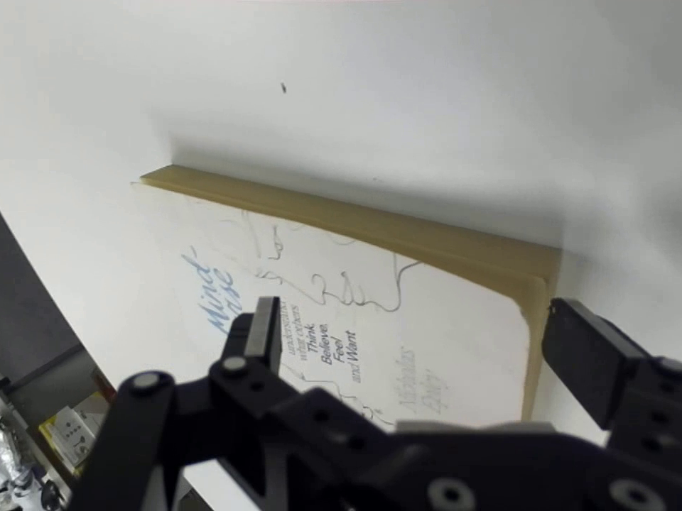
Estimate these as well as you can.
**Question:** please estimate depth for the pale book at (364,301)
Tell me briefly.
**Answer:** Looking through the camera, the pale book at (364,301) is about 22.7 cm away.

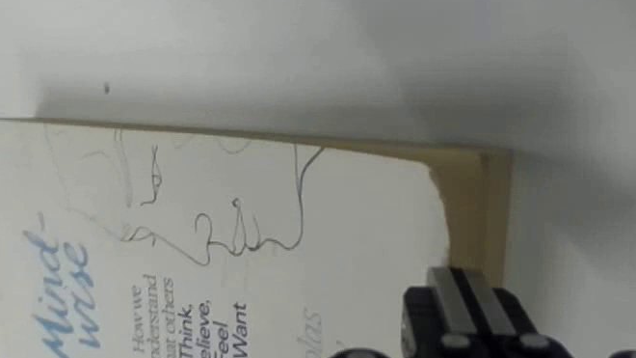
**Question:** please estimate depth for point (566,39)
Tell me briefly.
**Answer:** Looking through the camera, point (566,39) is about 18.3 cm away.

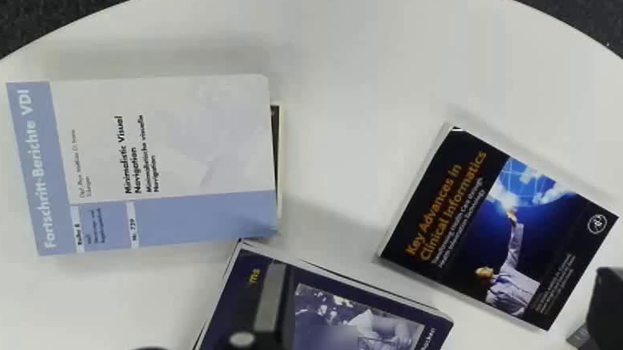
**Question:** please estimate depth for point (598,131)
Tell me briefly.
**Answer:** Looking through the camera, point (598,131) is about 57.8 cm away.

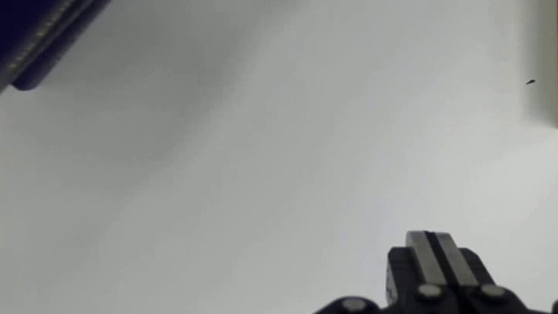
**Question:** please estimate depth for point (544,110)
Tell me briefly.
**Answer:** Looking through the camera, point (544,110) is about 25.7 cm away.

